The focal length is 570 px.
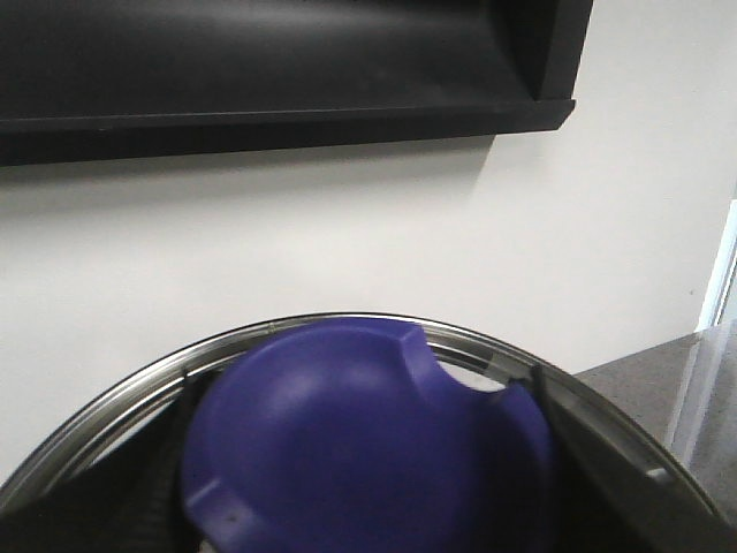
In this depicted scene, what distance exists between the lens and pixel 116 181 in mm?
348

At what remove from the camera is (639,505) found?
3.20 inches

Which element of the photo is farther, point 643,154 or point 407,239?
point 643,154

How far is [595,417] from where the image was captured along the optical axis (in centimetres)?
9.5

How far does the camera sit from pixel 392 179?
0.451 m

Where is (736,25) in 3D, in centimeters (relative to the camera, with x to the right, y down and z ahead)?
(38.6, -23.9, 60.0)

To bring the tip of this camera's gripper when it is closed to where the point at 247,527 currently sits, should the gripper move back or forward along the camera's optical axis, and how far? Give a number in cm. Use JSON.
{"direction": "back", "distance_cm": 3.5}

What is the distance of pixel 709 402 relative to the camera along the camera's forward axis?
0.636 m

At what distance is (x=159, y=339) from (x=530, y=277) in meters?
0.359

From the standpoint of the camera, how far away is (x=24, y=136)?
0.845 ft

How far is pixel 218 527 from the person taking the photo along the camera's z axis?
81mm

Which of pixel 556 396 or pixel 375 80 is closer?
pixel 556 396

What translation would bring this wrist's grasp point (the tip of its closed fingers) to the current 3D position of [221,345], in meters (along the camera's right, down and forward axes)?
(-0.043, -0.006, 0.051)

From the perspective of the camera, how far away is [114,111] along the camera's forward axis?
28.1 cm

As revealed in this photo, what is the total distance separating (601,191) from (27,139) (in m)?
0.511

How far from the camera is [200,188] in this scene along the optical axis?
1.233 feet

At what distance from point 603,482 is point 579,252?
546mm

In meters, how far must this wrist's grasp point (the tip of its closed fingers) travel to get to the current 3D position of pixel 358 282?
0.353

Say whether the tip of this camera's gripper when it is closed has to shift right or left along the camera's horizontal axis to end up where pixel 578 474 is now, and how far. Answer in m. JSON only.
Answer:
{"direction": "right", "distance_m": 0.036}

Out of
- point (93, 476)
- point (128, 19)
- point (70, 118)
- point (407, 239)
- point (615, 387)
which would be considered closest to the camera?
point (93, 476)

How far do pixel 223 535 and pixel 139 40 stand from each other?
0.902 feet

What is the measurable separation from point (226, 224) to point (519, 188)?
276 mm

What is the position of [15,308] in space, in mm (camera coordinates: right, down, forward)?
(-212, 33, 343)

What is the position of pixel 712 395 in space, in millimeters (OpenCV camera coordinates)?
(388, 161, 650)

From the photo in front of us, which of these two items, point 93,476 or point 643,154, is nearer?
point 93,476

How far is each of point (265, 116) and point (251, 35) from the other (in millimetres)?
51

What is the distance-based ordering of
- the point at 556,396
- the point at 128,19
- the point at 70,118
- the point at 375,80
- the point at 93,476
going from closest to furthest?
1. the point at 93,476
2. the point at 556,396
3. the point at 70,118
4. the point at 128,19
5. the point at 375,80
